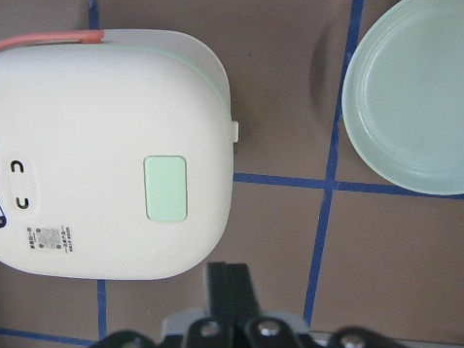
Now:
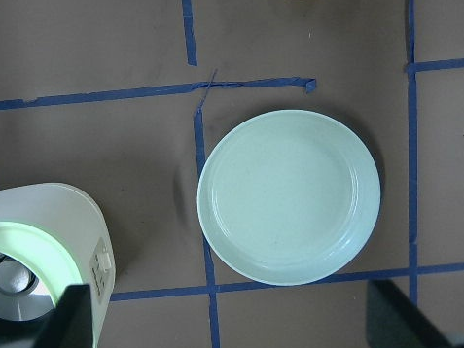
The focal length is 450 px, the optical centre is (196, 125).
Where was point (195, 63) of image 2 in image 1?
out of view
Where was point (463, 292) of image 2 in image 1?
out of view
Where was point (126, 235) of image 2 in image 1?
[245, 109]
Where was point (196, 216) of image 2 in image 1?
[334, 99]
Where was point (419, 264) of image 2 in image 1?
out of view
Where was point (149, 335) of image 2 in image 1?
[247, 223]
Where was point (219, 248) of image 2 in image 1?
[356, 139]
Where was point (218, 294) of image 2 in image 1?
[335, 191]
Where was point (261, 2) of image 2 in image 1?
out of view
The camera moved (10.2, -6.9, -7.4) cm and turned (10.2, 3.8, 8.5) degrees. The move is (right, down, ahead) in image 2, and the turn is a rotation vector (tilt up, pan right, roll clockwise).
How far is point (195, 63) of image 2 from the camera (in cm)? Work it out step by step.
Match in image 1: out of view, so can't triangulate
Depth by eye ≈ 48.9 cm
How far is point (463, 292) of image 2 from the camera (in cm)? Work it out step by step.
Match in image 1: out of view, so can't triangulate
Depth by eye ≈ 53.2 cm
